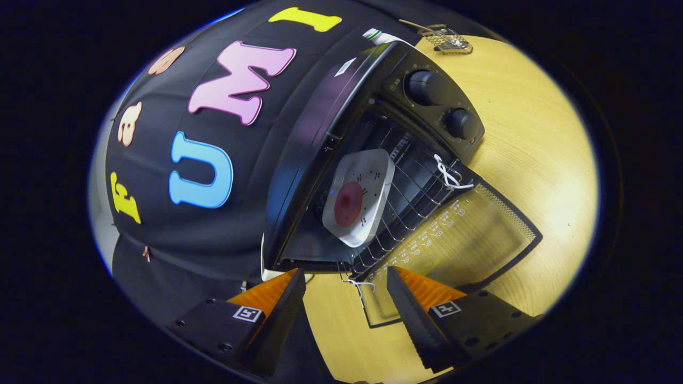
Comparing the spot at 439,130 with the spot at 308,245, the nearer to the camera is the spot at 439,130.
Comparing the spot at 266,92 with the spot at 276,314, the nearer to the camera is the spot at 276,314.
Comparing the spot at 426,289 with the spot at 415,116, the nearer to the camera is the spot at 426,289.
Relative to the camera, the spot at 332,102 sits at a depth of 5.0 inches.
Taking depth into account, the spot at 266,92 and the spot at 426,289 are 26.0 inches apart.
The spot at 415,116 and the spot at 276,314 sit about 7.3 inches from each other.
